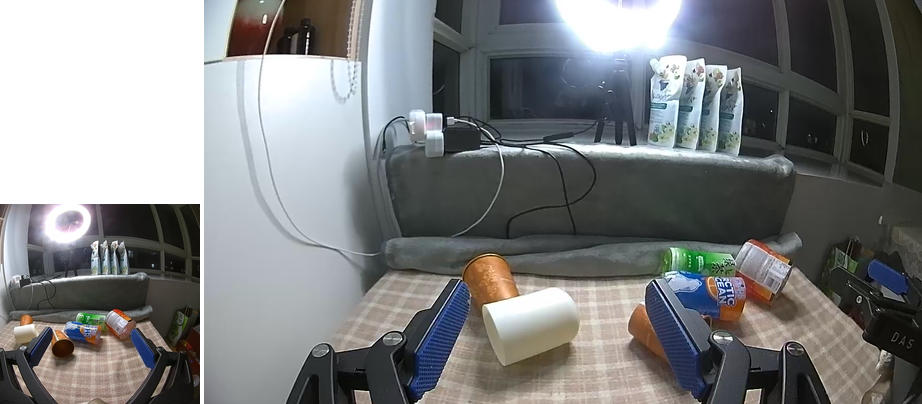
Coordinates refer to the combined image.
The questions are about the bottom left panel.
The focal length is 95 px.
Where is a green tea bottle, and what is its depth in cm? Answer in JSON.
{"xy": [92, 320], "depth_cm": 36.0}
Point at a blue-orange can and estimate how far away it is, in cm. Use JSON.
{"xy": [83, 332], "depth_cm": 29.5}
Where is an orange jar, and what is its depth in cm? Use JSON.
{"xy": [120, 324], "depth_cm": 29.3}
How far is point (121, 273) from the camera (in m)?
0.580
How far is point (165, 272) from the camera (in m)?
1.033
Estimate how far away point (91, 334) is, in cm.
28.3
